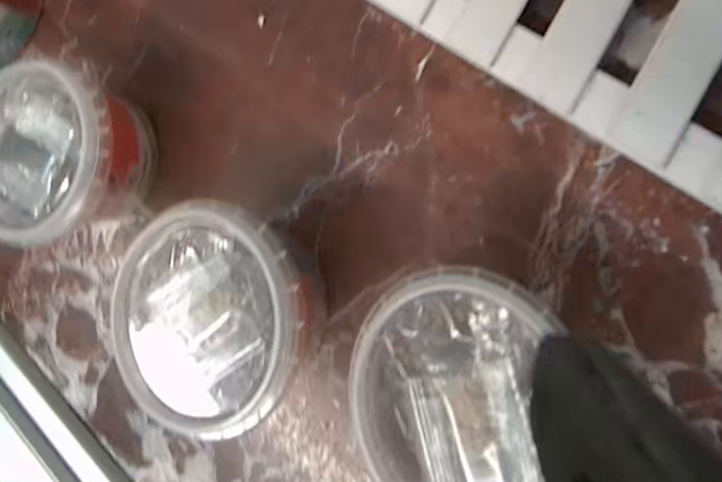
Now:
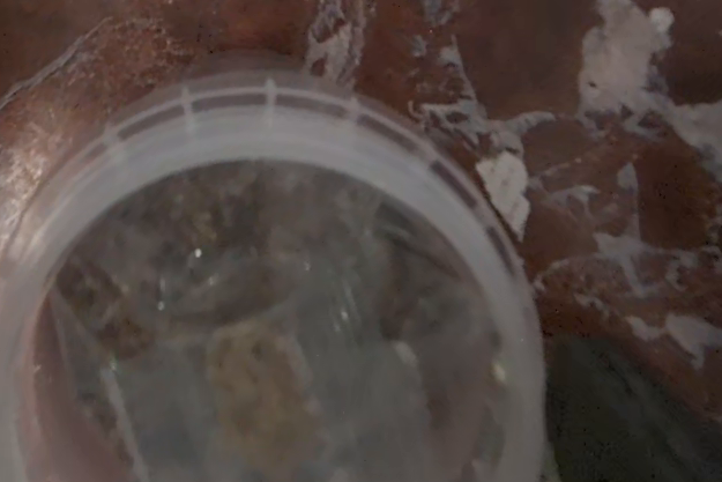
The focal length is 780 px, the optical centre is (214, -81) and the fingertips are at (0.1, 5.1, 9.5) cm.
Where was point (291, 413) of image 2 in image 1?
[481, 422]
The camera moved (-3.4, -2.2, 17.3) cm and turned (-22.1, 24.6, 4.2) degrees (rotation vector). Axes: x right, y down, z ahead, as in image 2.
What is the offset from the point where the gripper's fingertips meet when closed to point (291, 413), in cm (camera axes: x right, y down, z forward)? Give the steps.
Same point in image 1: (481, 422)
Lens distortion: small, but non-square pixels can throw off triangulation
Depth ≈ 9.7 cm
Right of the camera ≈ 1.0 cm
Down from the camera ≈ 5.7 cm
From the fingertips = (right, down, depth) − fingertips = (1.0, 5.7, 9.7) − (0.1, 5.1, 9.5) = (0.9, 0.6, 0.2) cm
Is that point where the fingertips would close? yes
